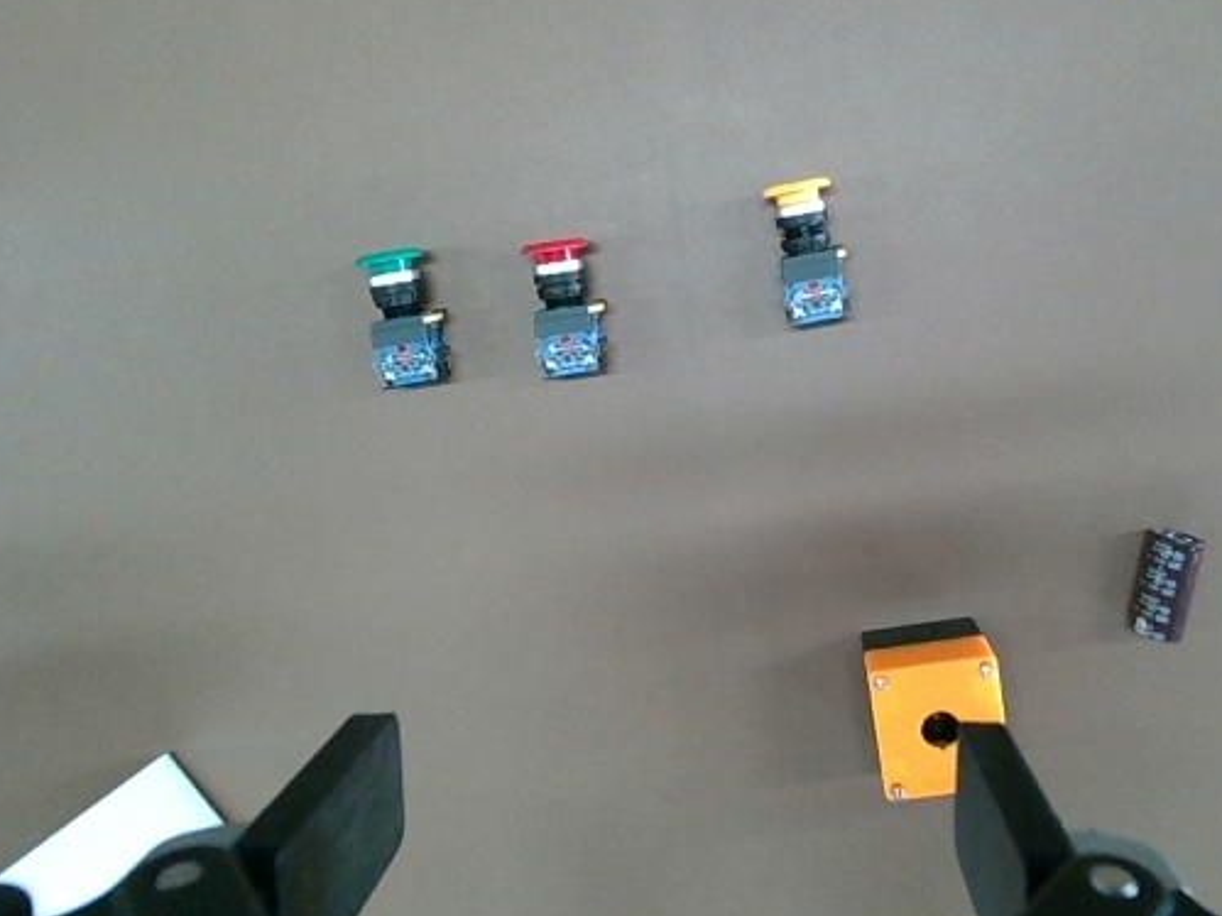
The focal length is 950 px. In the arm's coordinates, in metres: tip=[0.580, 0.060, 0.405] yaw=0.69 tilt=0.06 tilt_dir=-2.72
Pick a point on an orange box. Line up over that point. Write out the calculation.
Orange box: at (931, 677)
Going straight down, the gripper lands at: (764, 431)
Gap right in the image ≈ 0.092 m
Gap up in the image ≈ -0.130 m
Image right, in the arm's axes = (cos(yaw), sin(yaw)) = (cos(0.69), sin(0.69)) = (0.771, 0.637)
Image up, in the arm's axes = (-sin(yaw), cos(yaw)) = (-0.637, 0.771)
Move = gap right · image right + gap up · image up = 0.092 · (0.771, 0.637) + (-0.130) · (-0.637, 0.771) = (0.154, -0.042) m
New position = tip + move = (0.580, 0.060) + (0.154, -0.042) = (0.734, 0.018) m
Length of the move = √(0.154² + (-0.042)²) = 0.160 m
Lined up before moving (within 0.02 m)? 0.160 ≥ 0.02, so no
